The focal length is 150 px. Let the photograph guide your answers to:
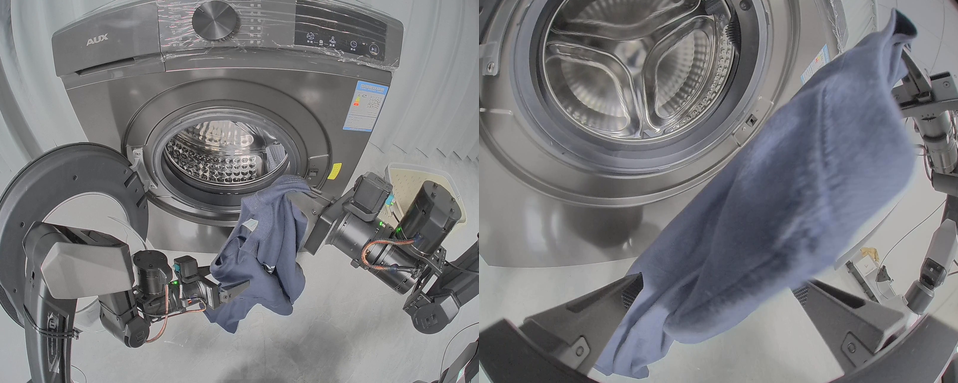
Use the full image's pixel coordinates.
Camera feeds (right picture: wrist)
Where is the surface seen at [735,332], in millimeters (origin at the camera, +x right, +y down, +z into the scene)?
(58, 451, 377)

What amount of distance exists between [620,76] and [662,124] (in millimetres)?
207

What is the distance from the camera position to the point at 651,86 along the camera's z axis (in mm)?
368

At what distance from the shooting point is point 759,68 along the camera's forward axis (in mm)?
200

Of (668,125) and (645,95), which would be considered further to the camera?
(668,125)

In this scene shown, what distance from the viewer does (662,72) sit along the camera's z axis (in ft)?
1.166

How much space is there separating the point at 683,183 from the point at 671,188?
0.025 meters

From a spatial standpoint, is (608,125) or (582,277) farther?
(608,125)

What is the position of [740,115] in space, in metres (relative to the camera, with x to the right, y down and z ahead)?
(0.040, -0.133, 0.251)

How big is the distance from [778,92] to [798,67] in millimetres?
67

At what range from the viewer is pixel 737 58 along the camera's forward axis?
0.216 meters

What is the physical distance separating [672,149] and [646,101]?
0.899ft

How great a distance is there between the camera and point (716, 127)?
256 millimetres

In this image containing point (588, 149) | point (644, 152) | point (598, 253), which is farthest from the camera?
point (598, 253)

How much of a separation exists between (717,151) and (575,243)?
13.49 inches

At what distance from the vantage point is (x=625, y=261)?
0.367 meters

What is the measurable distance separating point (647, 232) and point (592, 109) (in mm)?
354

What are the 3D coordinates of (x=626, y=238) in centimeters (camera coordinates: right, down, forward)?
(-20.9, 10.6, 30.6)

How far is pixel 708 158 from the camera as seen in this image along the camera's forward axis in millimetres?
289

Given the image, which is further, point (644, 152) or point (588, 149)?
point (644, 152)

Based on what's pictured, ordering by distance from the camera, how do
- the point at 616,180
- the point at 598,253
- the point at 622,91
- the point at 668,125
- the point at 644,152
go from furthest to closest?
the point at 668,125
the point at 622,91
the point at 598,253
the point at 644,152
the point at 616,180

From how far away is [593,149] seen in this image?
0.164 meters

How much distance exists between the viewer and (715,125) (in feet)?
0.853
